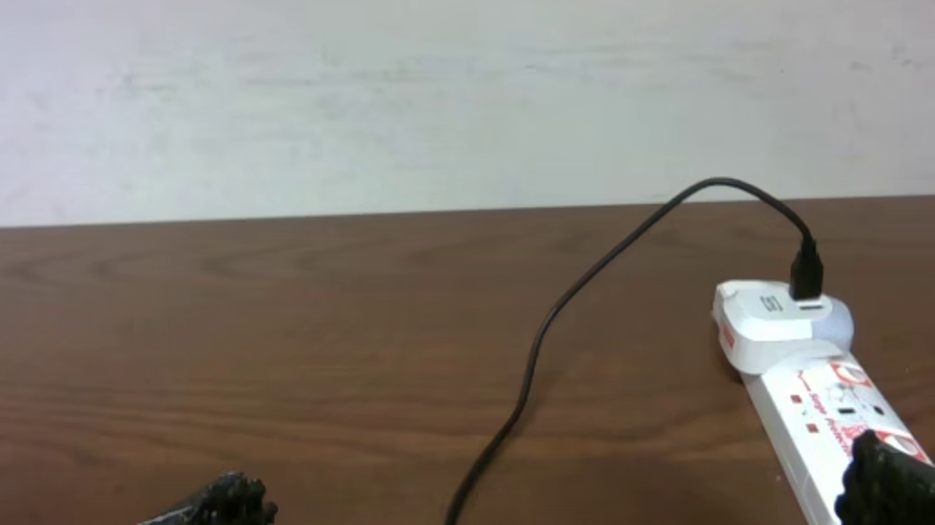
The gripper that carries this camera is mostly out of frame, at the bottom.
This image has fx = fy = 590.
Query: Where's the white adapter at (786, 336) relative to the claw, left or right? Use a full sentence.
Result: With respect to the fingers, the white adapter is located on the right.
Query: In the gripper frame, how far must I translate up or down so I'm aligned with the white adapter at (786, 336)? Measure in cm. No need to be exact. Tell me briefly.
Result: It's 8 centimetres down in the gripper's frame.
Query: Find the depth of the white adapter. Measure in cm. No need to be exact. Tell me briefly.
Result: The white adapter is at a depth of 32 centimetres.
